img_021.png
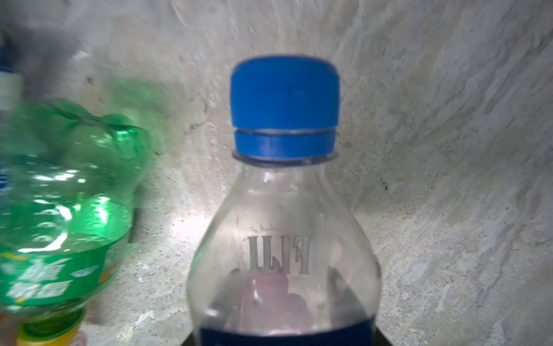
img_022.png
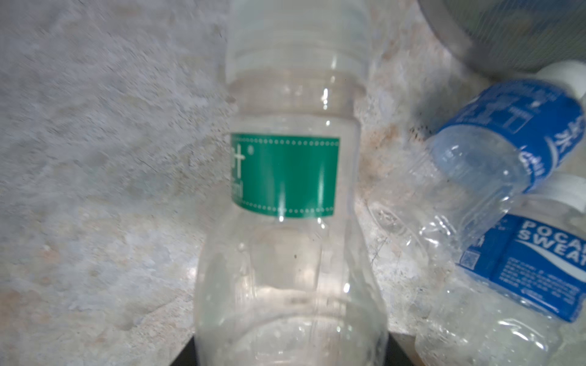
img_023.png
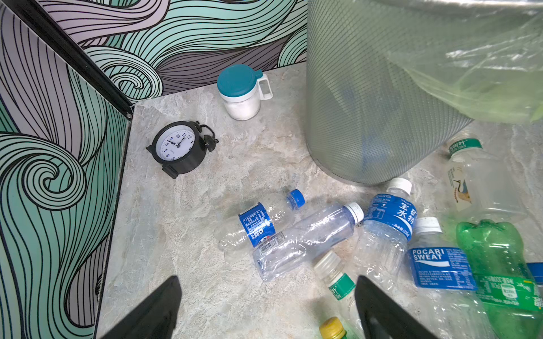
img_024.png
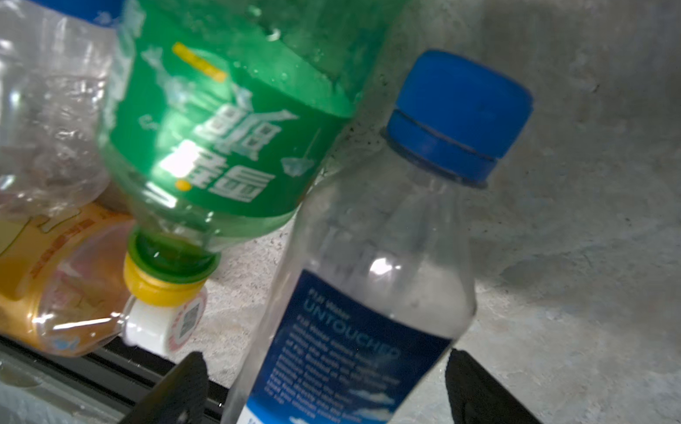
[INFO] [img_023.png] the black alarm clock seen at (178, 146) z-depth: 414 mm
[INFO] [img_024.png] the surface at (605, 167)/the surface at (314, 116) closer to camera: the surface at (314, 116)
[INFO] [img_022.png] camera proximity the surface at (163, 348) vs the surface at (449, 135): the surface at (449, 135)
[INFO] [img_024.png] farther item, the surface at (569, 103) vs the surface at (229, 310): the surface at (229, 310)
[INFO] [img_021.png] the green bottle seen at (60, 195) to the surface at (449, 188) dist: 241 mm
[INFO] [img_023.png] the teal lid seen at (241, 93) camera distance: 386 mm
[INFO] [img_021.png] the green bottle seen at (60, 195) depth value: 101 mm
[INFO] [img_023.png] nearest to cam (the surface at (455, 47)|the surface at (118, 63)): the surface at (455, 47)
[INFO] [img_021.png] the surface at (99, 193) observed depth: 111 mm
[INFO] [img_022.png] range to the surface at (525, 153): 114 mm
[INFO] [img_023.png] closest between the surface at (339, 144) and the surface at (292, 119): the surface at (339, 144)
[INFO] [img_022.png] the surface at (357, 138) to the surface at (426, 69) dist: 81 mm
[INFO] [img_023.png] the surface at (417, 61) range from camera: 136 mm
